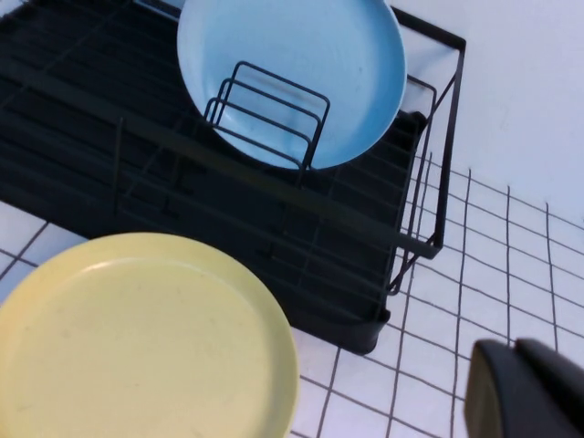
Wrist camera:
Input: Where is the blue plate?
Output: The blue plate is in the black dish rack.
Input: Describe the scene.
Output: A black dish rack stands on a white surface marked with a dark grid, with a light blue plate in it. A pale yellow plate is in front of the rack. Part of a dark, blurry object, likely the gripper, shows in the lower right corner.
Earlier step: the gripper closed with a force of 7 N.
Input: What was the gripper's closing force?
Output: The gripper closed with a force of 7 N.
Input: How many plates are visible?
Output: Two plates.
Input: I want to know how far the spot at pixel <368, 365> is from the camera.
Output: 44.4 cm
